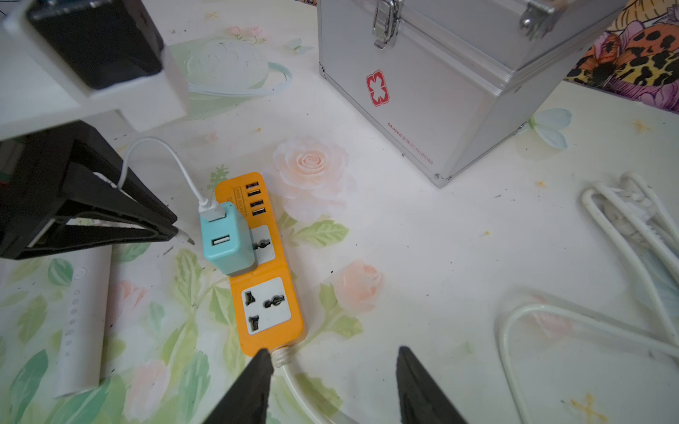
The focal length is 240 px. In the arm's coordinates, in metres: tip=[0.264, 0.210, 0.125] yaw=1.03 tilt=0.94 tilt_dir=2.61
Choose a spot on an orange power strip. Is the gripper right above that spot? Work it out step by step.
Orange power strip: pixel (272, 329)
Where the gripper would land: (335, 355)
Offset right in the picture: about -0.048 m
Offset up in the picture: about 0.016 m
Picture right, in the arm's axes = (cos(yaw), sin(yaw)) = (cos(1.03), sin(1.03)) = (0.515, 0.857)
Picture up, in the arm's axes = (-sin(yaw), cos(yaw)) = (-0.857, 0.515)
Move = offset right * picture right + offset up * picture up = -0.048 * (0.515, 0.857) + 0.016 * (-0.857, 0.515) = (-0.038, -0.033) m
New position = tip + move = (0.264, 0.210) + (-0.038, -0.033) = (0.226, 0.177) m
Distance to move = sqrt((-0.038)^2 + (-0.033)^2) = 0.050 m
Lined up (within 0.02 m)? 0.050 >= 0.02, so no
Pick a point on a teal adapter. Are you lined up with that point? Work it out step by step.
Teal adapter: pixel (227, 237)
Where the gripper would land: (335, 355)
Offset right in the picture: about -0.080 m
Offset up in the picture: about 0.071 m
Picture right, in the arm's axes = (cos(yaw), sin(yaw)) = (cos(1.03), sin(1.03)) = (0.515, 0.857)
Picture up, in the arm's axes = (-sin(yaw), cos(yaw)) = (-0.857, 0.515)
Move = offset right * picture right + offset up * picture up = -0.080 * (0.515, 0.857) + 0.071 * (-0.857, 0.515) = (-0.102, -0.032) m
New position = tip + move = (0.264, 0.210) + (-0.102, -0.032) = (0.162, 0.178) m
Distance to move = sqrt((-0.102)^2 + (-0.032)^2) = 0.107 m
Lined up (within 0.02 m)? 0.107 >= 0.02, so no
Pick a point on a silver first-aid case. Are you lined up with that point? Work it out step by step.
Silver first-aid case: pixel (446, 69)
Where the gripper would land: (335, 355)
Offset right in the picture: about 0.093 m
Offset up in the picture: about 0.203 m
Picture right, in the arm's axes = (cos(yaw), sin(yaw)) = (cos(1.03), sin(1.03)) = (0.515, 0.857)
Picture up, in the arm's axes = (-sin(yaw), cos(yaw)) = (-0.857, 0.515)
Move = offset right * picture right + offset up * picture up = 0.093 * (0.515, 0.857) + 0.203 * (-0.857, 0.515) = (-0.126, 0.184) m
New position = tip + move = (0.264, 0.210) + (-0.126, 0.184) = (0.138, 0.394) m
Distance to move = sqrt((-0.126)^2 + 0.184^2) = 0.223 m
Lined up (within 0.02 m)? 0.223 >= 0.02, so no
